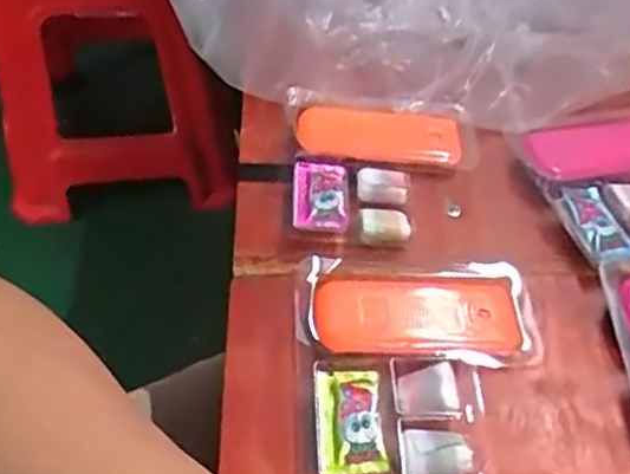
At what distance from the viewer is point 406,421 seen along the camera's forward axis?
34.7 centimetres

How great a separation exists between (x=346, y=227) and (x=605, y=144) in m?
0.177

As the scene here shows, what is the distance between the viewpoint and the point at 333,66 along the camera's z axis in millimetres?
491

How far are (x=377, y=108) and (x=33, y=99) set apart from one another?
78.4 cm

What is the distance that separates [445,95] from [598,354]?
198 millimetres

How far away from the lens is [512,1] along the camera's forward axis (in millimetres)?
573

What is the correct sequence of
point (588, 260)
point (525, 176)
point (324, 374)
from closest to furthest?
point (324, 374) < point (588, 260) < point (525, 176)

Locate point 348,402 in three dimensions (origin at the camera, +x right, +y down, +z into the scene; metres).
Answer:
(0.016, 0.078, 0.351)

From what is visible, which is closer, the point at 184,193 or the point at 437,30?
the point at 437,30

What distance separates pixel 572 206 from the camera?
42.7 cm

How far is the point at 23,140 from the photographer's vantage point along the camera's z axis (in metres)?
1.168

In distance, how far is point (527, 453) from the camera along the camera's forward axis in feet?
1.173

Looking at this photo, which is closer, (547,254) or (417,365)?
(417,365)

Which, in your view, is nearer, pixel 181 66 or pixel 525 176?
pixel 525 176

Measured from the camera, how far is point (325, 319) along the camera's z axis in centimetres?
38.3

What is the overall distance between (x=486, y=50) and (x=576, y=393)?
0.239 meters

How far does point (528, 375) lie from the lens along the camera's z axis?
0.379 m

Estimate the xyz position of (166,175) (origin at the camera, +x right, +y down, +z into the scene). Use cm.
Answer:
(-25.1, -10.4, 126.7)

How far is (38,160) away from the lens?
3.909 ft

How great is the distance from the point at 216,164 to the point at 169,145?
0.293 feet

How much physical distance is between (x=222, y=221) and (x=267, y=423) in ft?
2.922

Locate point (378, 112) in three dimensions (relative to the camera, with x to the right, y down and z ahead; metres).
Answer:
(0.042, -0.081, 0.483)

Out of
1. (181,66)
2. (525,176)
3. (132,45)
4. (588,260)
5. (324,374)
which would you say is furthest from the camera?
(132,45)
